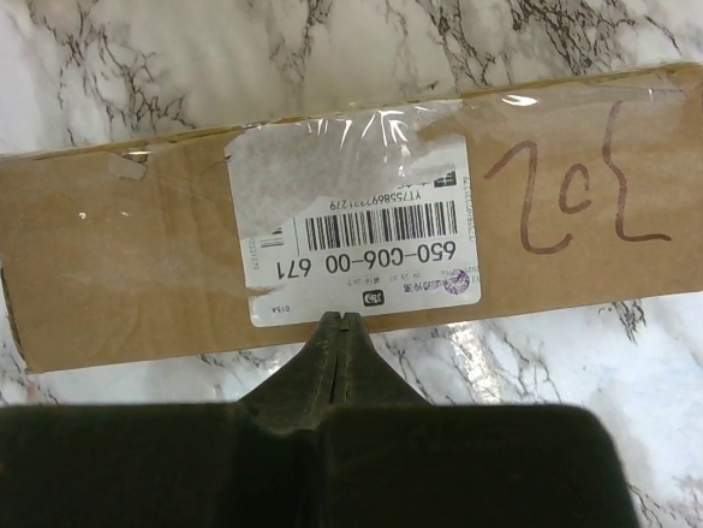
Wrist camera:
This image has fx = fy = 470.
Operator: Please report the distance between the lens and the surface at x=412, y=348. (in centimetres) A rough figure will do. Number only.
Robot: 23
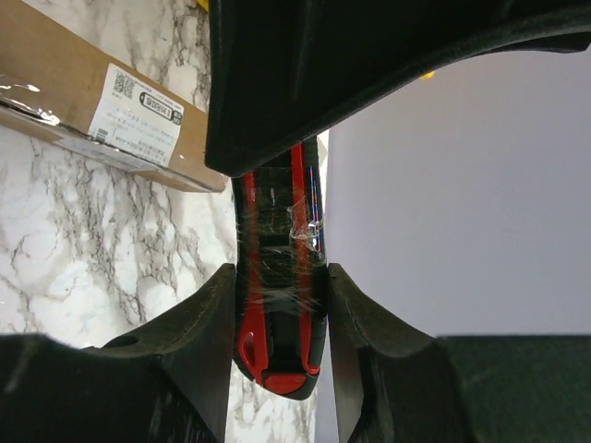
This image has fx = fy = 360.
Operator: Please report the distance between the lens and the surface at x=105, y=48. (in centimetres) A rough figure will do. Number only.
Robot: 36
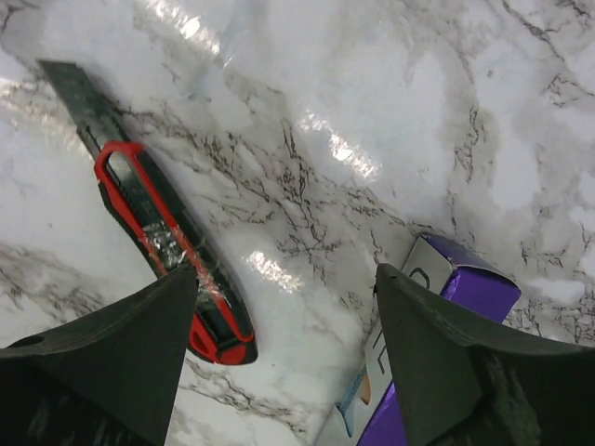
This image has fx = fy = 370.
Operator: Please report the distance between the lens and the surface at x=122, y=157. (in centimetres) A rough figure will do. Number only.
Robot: 18
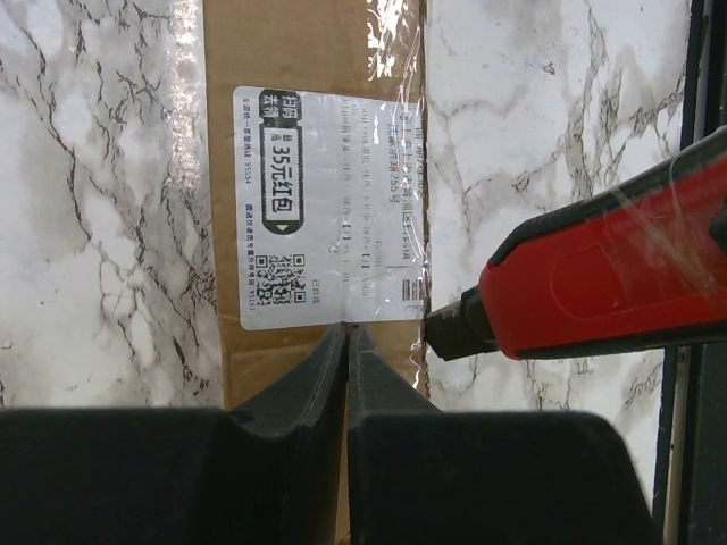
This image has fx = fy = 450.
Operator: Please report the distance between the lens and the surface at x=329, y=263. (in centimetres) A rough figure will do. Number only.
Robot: 15
